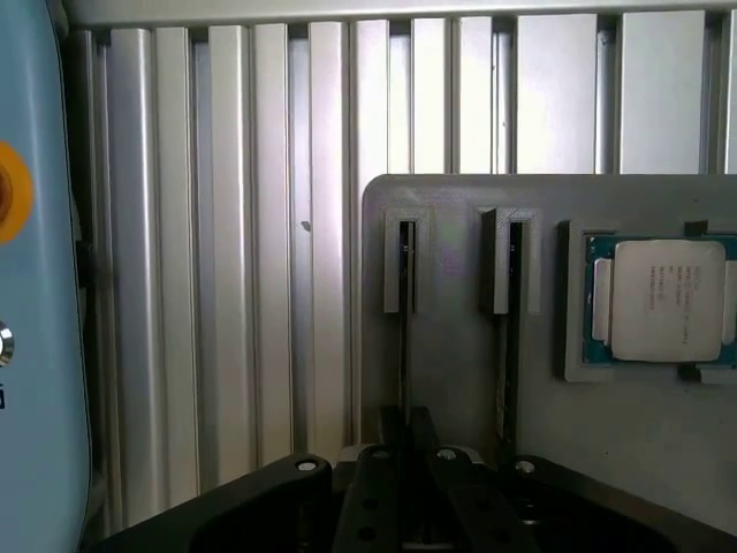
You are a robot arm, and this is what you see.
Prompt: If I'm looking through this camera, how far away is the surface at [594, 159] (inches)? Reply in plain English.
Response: The surface at [594, 159] lies at roughly 6.9 in from the camera.

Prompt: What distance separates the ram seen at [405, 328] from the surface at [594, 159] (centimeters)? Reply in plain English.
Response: The Euclidean distance from the ram seen at [405, 328] to the surface at [594, 159] measures 9.8 cm.

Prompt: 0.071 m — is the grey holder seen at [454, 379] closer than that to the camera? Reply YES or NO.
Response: NO

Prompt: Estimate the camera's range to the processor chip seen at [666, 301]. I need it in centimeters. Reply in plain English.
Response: The processor chip seen at [666, 301] sits 15.5 cm from the camera.

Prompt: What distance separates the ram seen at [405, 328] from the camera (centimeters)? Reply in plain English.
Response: The ram seen at [405, 328] lies at roughly 16.7 cm from the camera.

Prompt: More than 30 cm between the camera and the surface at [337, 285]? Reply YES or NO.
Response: NO

